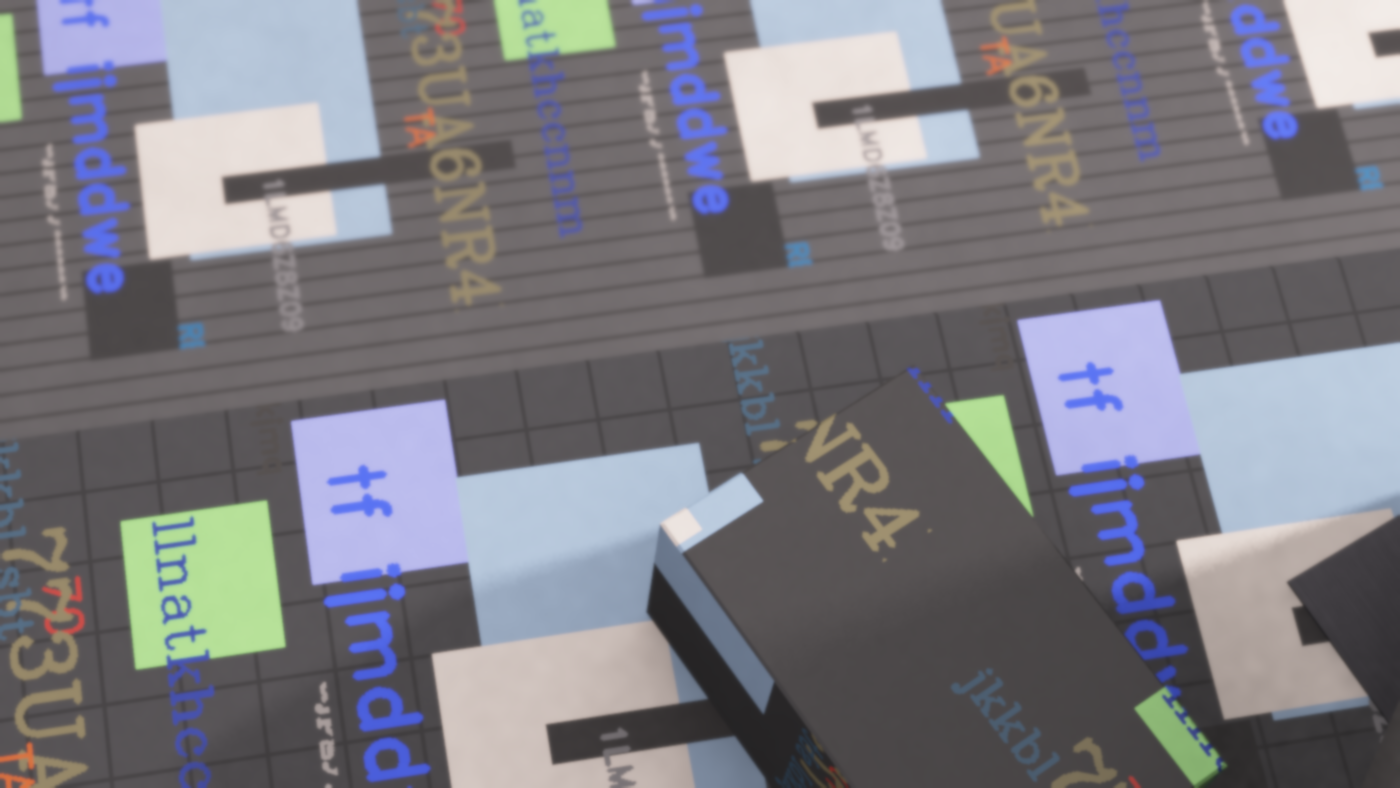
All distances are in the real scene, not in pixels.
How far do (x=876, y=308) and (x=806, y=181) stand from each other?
0.088 m

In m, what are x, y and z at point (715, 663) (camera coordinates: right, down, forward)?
(0.004, 0.068, 0.661)

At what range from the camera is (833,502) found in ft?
2.101

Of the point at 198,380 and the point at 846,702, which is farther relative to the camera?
the point at 198,380

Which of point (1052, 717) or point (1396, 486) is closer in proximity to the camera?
point (1052, 717)

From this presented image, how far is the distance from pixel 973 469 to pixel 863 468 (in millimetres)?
27

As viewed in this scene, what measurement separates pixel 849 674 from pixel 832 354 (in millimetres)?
133

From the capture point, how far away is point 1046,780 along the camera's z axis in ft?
2.021

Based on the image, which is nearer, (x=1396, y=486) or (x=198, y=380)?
(x=1396, y=486)

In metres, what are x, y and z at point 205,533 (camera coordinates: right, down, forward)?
(-0.131, 0.037, 0.698)

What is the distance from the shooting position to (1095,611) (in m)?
0.634

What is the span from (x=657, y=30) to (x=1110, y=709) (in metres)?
0.972

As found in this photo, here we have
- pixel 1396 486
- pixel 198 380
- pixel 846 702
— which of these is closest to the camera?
pixel 846 702

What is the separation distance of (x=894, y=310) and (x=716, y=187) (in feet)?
0.411

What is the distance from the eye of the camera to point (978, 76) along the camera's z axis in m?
1.547

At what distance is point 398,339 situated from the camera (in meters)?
1.454

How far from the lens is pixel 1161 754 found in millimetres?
621

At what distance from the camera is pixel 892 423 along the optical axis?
65.0cm

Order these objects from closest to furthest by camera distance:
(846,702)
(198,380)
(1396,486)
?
(846,702)
(1396,486)
(198,380)

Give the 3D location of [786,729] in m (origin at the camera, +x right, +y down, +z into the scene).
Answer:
(0.021, 0.081, 0.636)

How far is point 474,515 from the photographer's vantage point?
70.5cm

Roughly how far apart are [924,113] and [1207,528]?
84.1cm

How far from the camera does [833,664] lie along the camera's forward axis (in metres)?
0.624
